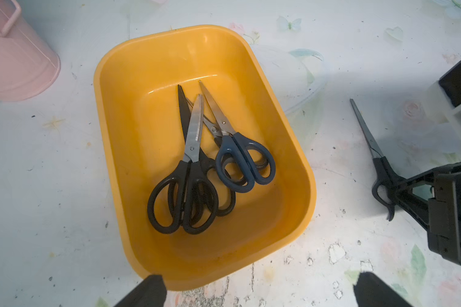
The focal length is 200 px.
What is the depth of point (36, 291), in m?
0.189
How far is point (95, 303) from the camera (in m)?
0.190
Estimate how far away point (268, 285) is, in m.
0.210
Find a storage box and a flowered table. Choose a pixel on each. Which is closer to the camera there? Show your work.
Storage box: pixel (151, 68), depth ≈ 25.1 cm
Flowered table: pixel (337, 43), depth ≈ 34.4 cm
Comparison: 25.1 < 34.4
Answer: storage box
